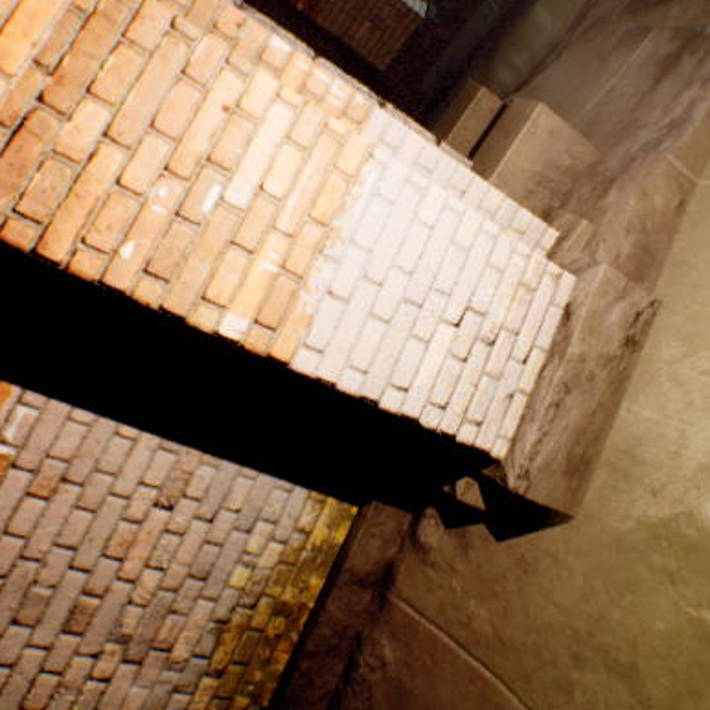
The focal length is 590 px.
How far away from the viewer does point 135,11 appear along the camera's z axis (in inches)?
68.3

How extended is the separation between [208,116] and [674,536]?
87.1 inches

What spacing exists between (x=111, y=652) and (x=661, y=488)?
2.35m

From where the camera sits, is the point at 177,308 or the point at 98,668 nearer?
the point at 177,308

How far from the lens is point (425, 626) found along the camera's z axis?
9.41 ft

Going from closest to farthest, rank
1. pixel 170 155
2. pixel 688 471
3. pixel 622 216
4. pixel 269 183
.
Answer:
pixel 170 155, pixel 269 183, pixel 688 471, pixel 622 216

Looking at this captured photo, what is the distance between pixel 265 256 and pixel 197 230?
0.23m

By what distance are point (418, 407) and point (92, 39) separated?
1.63 meters

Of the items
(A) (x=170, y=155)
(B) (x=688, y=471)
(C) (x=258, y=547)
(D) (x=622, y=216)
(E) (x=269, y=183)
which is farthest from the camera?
(C) (x=258, y=547)

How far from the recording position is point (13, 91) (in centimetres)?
167

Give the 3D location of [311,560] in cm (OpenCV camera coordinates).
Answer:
(-18, 95, 305)

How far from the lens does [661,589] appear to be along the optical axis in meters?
2.17

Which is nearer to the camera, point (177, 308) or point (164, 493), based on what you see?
point (177, 308)

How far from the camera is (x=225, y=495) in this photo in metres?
2.84

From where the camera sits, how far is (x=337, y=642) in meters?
3.06

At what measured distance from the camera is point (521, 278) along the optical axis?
2.39m

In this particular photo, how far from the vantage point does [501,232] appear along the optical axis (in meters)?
2.32

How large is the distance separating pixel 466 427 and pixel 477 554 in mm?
746

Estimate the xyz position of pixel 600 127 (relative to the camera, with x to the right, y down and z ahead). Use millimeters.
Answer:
(1393, -1287, 3048)

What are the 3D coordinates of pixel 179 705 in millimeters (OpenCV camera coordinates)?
(-740, 1496, 2954)

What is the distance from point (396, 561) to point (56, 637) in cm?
143

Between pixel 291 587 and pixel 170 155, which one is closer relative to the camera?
pixel 170 155

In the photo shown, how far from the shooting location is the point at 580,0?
4617mm
